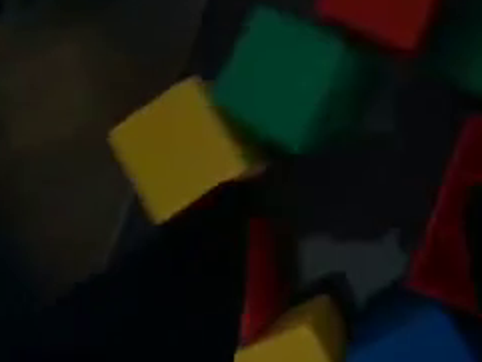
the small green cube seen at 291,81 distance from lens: 16.5 cm
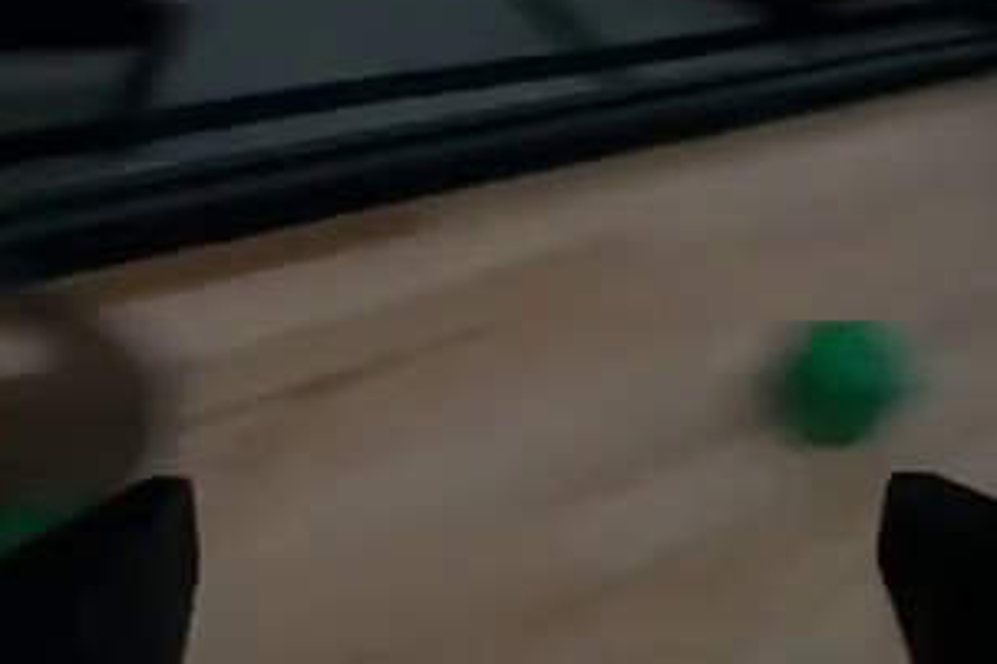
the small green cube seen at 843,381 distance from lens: 33.9 cm
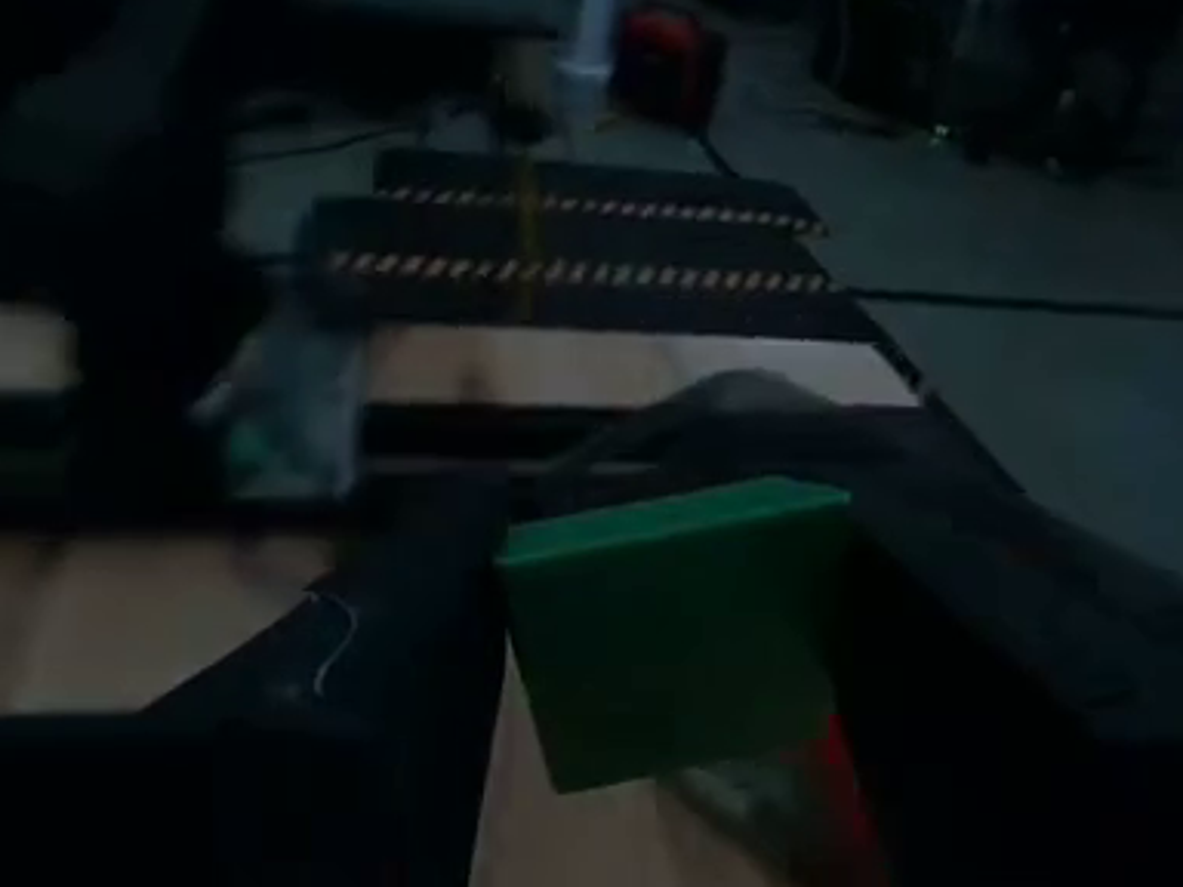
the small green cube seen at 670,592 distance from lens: 9.4 cm
